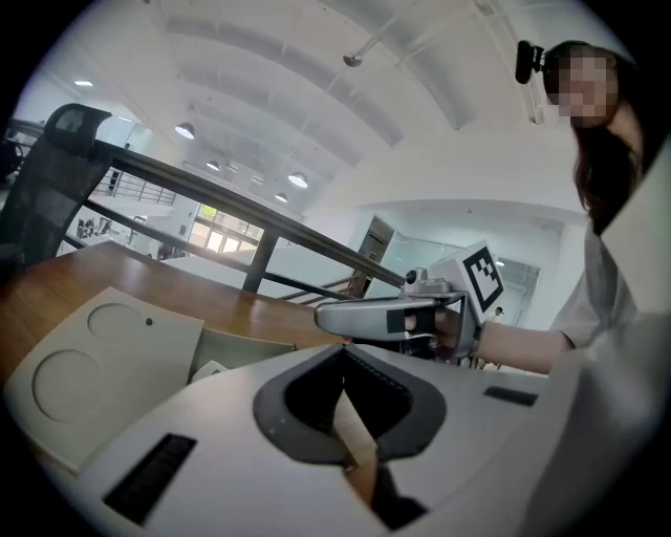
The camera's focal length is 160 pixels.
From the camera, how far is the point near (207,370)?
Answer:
0.15 m
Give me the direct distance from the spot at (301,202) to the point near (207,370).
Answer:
6.08 m
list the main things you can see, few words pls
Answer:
office chair, wooden table, railing, person, handheld gripper with marker, beige panel with circles, ceiling lamps
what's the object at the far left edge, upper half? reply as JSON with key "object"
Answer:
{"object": "black mesh office chair"}
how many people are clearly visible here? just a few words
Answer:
one person
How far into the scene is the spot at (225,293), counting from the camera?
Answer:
0.40 m
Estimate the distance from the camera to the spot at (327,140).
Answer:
3.14 m
